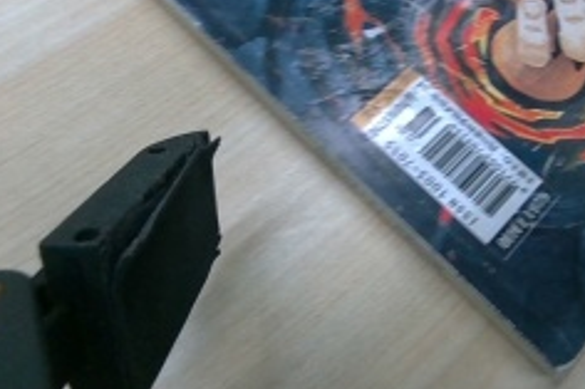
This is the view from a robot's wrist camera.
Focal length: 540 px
true length of the barcode at x=457, y=164: 4.2 centimeters.
